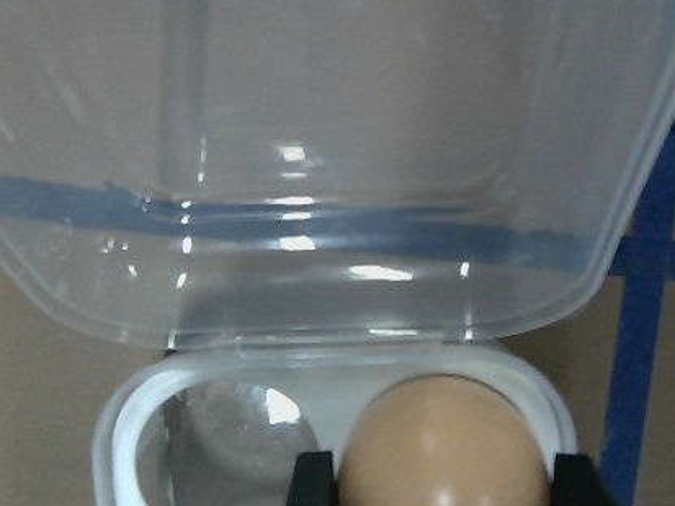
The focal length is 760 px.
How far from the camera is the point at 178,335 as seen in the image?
0.556 ft

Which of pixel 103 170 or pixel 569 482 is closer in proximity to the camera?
pixel 569 482

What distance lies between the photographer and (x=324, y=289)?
179 mm

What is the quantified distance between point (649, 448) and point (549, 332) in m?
0.039

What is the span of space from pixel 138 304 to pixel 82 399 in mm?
29

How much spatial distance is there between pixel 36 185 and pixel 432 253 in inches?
3.81

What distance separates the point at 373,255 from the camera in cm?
18.2

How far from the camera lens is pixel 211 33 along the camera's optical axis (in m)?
0.177

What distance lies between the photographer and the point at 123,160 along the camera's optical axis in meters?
0.183

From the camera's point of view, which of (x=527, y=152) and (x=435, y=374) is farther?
(x=527, y=152)

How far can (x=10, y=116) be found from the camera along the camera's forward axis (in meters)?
0.184

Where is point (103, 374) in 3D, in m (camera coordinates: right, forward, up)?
(-0.058, 0.192, -0.030)

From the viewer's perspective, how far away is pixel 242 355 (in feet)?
0.523

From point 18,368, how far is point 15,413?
0.012 m

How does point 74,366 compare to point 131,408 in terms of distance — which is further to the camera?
point 74,366

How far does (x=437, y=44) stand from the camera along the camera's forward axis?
0.174 m

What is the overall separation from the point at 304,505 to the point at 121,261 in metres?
0.084

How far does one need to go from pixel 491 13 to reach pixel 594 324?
0.078 meters

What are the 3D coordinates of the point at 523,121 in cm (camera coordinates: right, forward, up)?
(4.4, 17.6, 3.1)

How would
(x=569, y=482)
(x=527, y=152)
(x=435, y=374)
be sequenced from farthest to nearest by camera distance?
(x=527, y=152), (x=435, y=374), (x=569, y=482)

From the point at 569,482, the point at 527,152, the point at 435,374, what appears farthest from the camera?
the point at 527,152

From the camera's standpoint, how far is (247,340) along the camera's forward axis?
0.164 metres

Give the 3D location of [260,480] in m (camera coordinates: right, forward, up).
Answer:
(-0.018, 0.177, -0.053)
